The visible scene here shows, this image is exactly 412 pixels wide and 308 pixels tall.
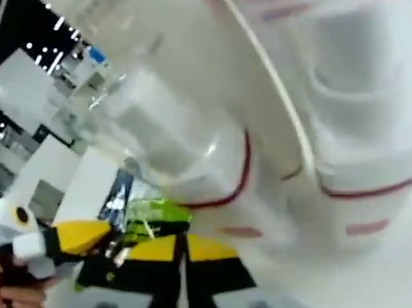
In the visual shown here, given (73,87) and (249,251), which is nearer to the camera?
(249,251)

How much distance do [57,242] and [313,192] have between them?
0.622 feet

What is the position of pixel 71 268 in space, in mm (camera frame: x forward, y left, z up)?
(157, 126, -115)

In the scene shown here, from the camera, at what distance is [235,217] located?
6.6cm

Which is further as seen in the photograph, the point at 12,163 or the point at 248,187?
the point at 12,163

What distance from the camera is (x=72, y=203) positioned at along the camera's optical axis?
0.335 meters

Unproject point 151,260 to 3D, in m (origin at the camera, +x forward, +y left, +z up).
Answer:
(0.085, 0.023, -0.048)

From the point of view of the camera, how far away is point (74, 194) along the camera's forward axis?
0.356 metres

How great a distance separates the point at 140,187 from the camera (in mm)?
165

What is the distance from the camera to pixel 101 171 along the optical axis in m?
0.330

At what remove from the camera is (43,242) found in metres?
0.128

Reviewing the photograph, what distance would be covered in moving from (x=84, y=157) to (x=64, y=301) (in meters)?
0.334

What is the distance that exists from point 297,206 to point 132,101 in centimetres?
11.4

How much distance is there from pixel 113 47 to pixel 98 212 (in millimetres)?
264

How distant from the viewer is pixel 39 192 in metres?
1.341

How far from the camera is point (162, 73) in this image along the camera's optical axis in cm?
4.6

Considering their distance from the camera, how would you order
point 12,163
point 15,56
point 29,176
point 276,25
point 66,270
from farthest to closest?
1. point 12,163
2. point 15,56
3. point 29,176
4. point 66,270
5. point 276,25
